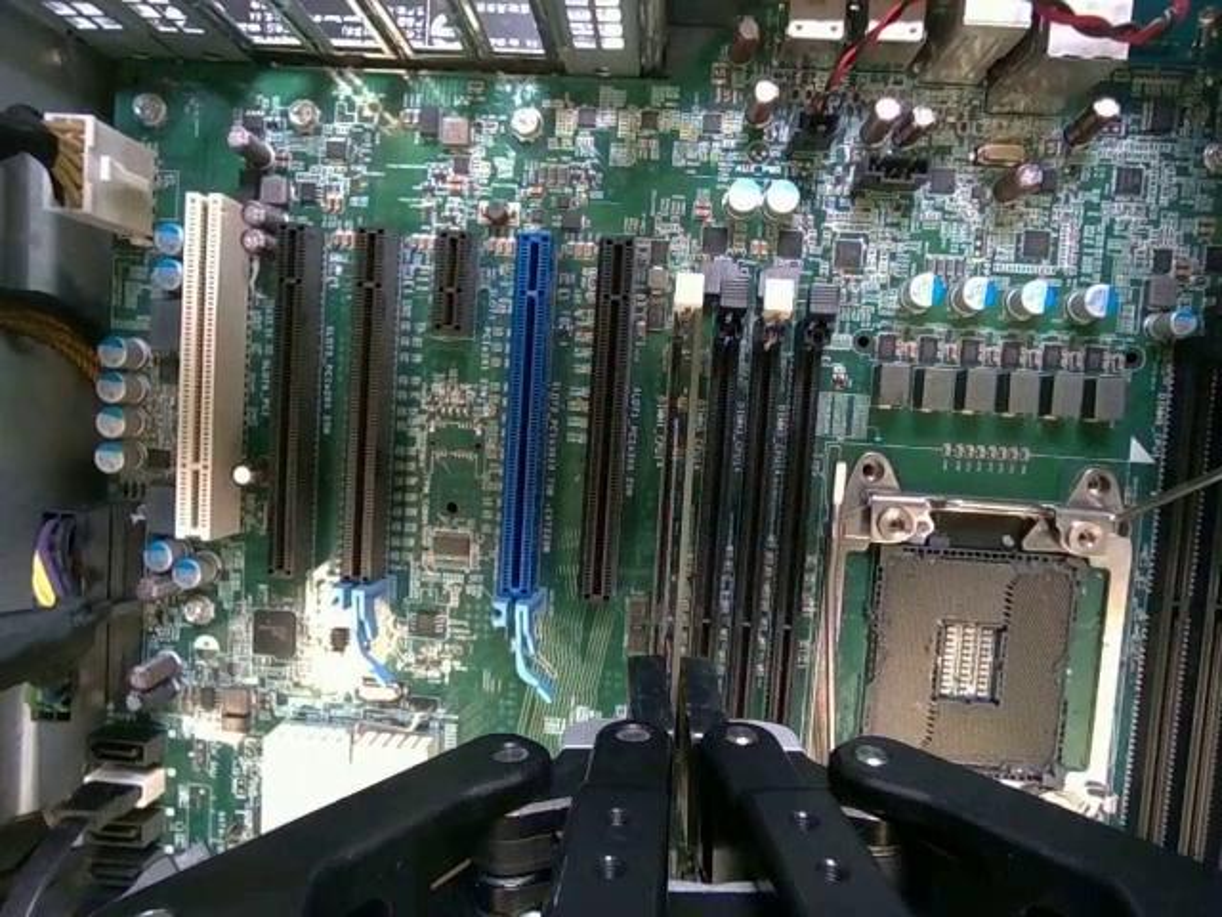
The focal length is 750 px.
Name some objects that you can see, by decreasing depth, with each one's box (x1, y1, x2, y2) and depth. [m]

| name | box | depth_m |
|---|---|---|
| cylindrical capacitor | [128, 650, 181, 692] | 0.199 |
| cylindrical capacitor | [170, 550, 220, 590] | 0.194 |
| cylindrical capacitor | [95, 405, 147, 439] | 0.190 |
| cylindrical capacitor | [227, 124, 275, 168] | 0.187 |
| black expansion slot | [580, 237, 634, 602] | 0.186 |
| black expansion slot | [267, 224, 325, 579] | 0.185 |
| black expansion slot | [340, 227, 401, 583] | 0.184 |
| black expansion slot | [432, 229, 479, 338] | 0.184 |
| cylindrical capacitor | [722, 178, 764, 220] | 0.182 |
| white expansion slot | [176, 193, 248, 541] | 0.181 |
| cylindrical capacitor | [762, 180, 800, 224] | 0.181 |
| cylindrical capacitor | [897, 271, 945, 315] | 0.180 |
| cylindrical capacitor | [1004, 279, 1054, 321] | 0.179 |
| white plastic connector | [44, 113, 157, 239] | 0.178 |
| cylindrical capacitor | [1065, 283, 1115, 325] | 0.177 |
| cylindrical capacitor | [1144, 309, 1199, 342] | 0.177 |
| cylindrical capacitor | [859, 97, 903, 147] | 0.175 |
| cylindrical capacitor | [892, 105, 938, 149] | 0.174 |
| cylindrical capacitor | [993, 162, 1044, 203] | 0.174 |
| cylindrical capacitor | [1064, 96, 1121, 147] | 0.170 |

